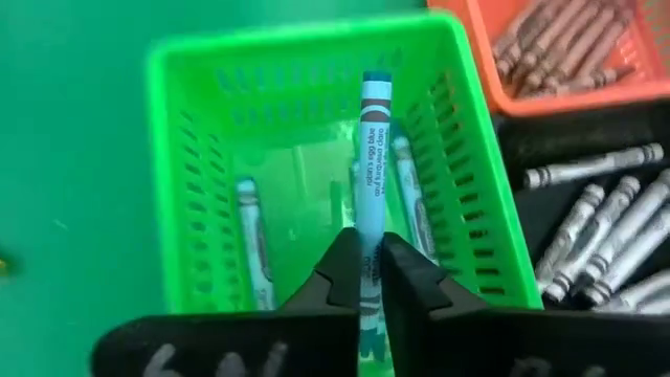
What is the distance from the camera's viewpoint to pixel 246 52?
5.37 inches

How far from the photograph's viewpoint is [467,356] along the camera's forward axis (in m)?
0.046

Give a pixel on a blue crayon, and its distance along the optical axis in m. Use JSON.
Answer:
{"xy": [374, 157], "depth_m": 0.098}

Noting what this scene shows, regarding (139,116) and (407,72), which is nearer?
(407,72)

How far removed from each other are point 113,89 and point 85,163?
5.1cm

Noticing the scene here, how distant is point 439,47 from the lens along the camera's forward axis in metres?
0.153

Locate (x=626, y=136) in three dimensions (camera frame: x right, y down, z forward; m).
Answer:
(0.155, -0.029, 0.181)

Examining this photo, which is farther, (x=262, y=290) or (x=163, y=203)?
(x=262, y=290)

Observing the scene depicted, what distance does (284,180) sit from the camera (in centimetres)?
19.7

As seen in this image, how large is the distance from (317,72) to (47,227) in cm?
17.2

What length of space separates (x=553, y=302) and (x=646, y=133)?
0.104 m

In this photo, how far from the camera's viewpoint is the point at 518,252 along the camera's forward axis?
13.1cm

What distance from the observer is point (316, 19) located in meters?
0.234

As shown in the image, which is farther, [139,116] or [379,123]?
[139,116]

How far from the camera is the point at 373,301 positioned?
104 mm

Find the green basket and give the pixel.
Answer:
[190, 157]

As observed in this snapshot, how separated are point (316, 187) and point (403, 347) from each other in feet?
0.424

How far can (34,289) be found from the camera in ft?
0.582

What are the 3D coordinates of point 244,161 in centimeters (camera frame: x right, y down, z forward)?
(-5.5, -1.7, 19.8)
